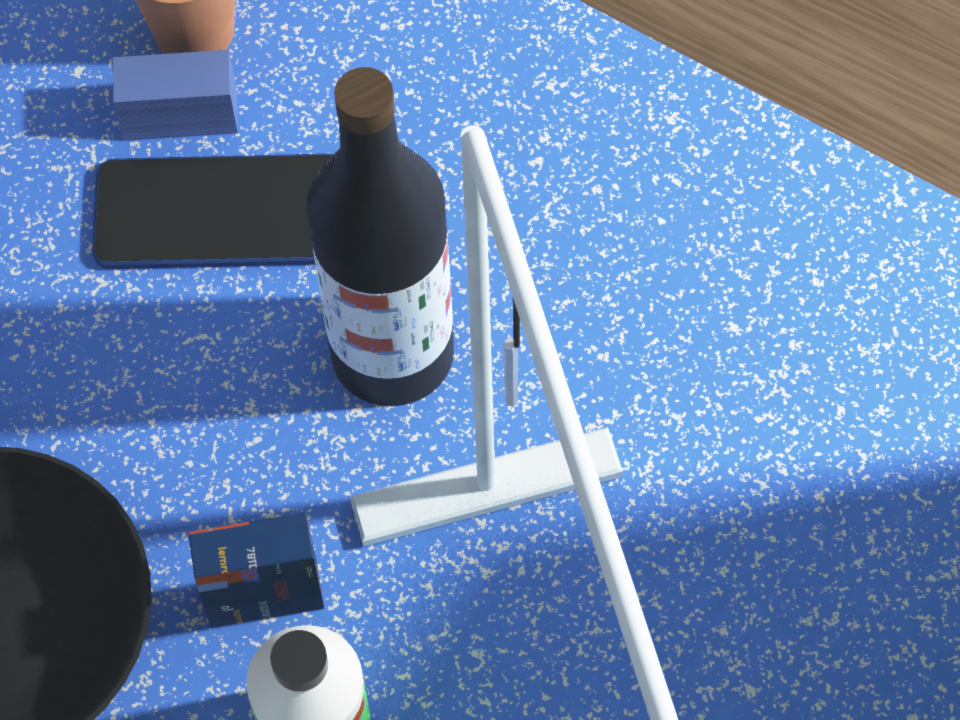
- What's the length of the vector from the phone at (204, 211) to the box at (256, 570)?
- approx. 0.9 ft
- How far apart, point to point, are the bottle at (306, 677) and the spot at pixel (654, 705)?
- approx. 1.2 ft
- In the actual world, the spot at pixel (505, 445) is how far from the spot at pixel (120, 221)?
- approx. 0.9 ft
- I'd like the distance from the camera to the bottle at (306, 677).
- approx. 4.4 ft
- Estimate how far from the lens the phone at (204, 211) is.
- approx. 5.3 ft
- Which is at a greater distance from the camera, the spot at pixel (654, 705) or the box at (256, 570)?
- the box at (256, 570)
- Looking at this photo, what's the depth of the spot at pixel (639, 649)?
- approx. 3.4 ft
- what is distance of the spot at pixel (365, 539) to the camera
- approx. 4.9 ft
